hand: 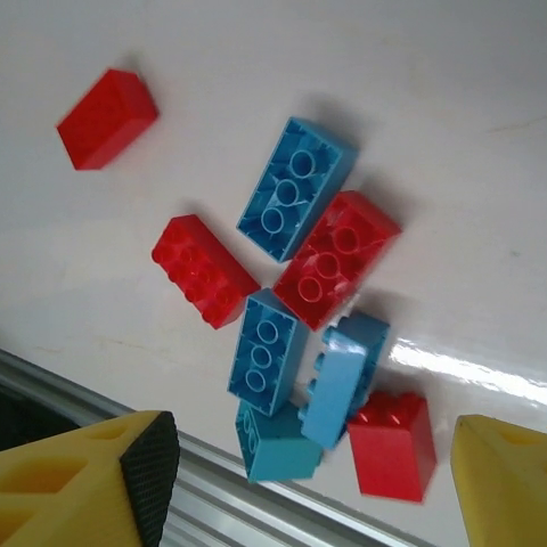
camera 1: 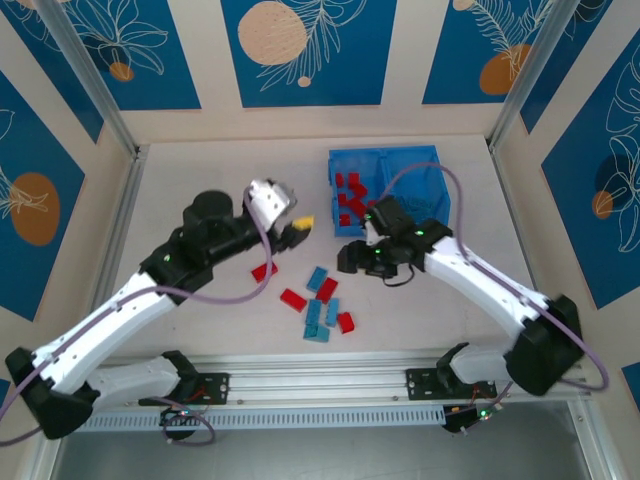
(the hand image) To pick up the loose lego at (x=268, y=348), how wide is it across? 0.036 metres
